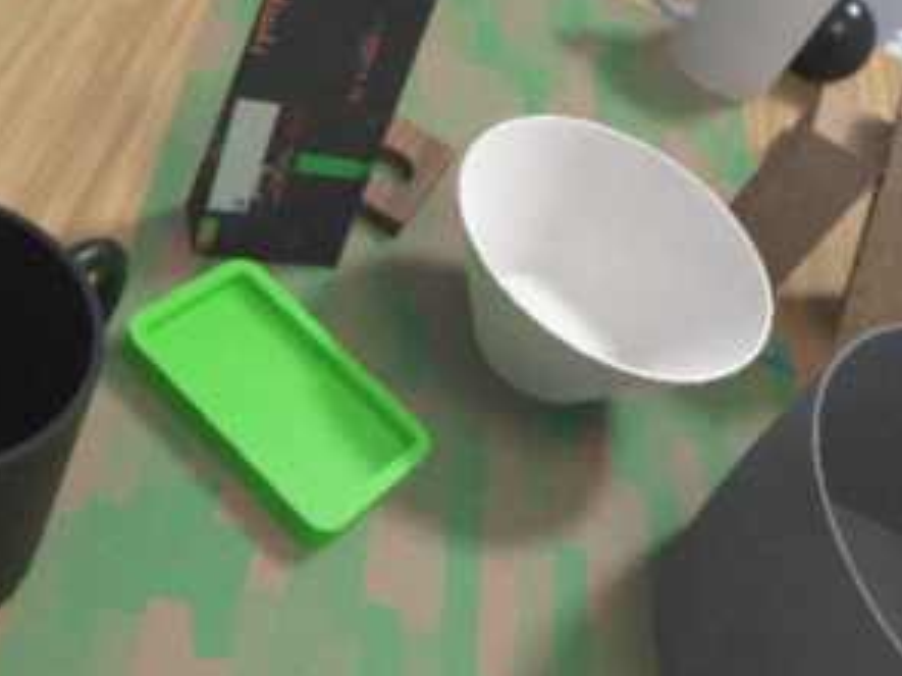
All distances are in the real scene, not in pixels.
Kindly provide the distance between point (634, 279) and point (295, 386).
16.3 cm.
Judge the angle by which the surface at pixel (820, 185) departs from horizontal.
90°.
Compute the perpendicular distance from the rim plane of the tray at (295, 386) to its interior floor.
0.8 cm.
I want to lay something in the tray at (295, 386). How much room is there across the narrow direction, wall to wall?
5.3 cm.
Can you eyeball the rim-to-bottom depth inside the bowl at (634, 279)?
6.2 cm.
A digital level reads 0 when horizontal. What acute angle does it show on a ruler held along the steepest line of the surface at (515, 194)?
62°.
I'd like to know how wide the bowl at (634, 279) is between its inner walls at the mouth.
12.9 cm.
